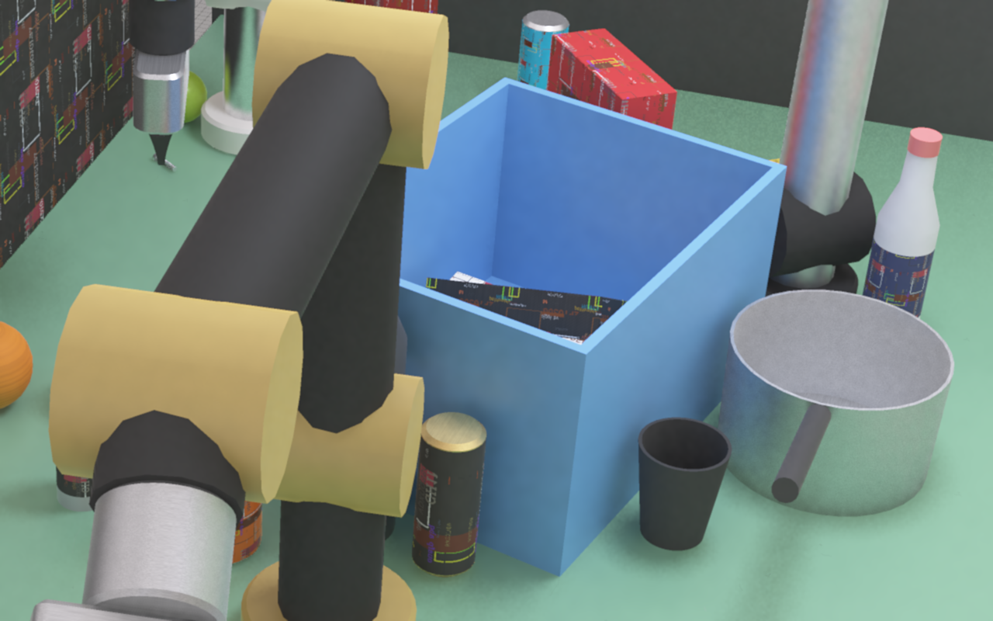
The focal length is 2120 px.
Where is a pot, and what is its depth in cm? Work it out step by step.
Position in the image: (838, 371)
Edges: (724, 381), (939, 424)
Apparent size = sqrt((939 - 724)**2 + (424 - 381)**2) = 219 px
True size ~ 19.2 cm
Depth = focal length * true size / apparent size = 2120 * 19.2 / 219 = 185.9 cm
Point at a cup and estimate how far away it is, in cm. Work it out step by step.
Position in the image: (679, 480)
Edges: (685, 418), (685, 549)
Apparent size = 549 - 418 = 131 px
True size ~ 11.2 cm
Depth = focal length * true size / apparent size = 2120 * 11.2 / 131 = 181.3 cm
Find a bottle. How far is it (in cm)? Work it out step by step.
Position in the image: (907, 230)
Edges: (878, 214), (939, 226)
Apparent size = sqrt((939 - 878)**2 + (226 - 214)**2) = 62 px
True size ~ 5.9 cm
Depth = focal length * true size / apparent size = 2120 * 5.9 / 62 = 201.7 cm
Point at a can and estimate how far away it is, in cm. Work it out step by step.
Position in the image: (448, 494)
Edges: (440, 576), (455, 412)
Apparent size = sqrt((455 - 440)**2 + (576 - 412)**2) = 165 px
True size ~ 14.0 cm
Depth = focal length * true size / apparent size = 2120 * 14.0 / 165 = 179.9 cm
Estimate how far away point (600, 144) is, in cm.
203.5
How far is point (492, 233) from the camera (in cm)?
213.8
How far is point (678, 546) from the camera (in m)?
1.803
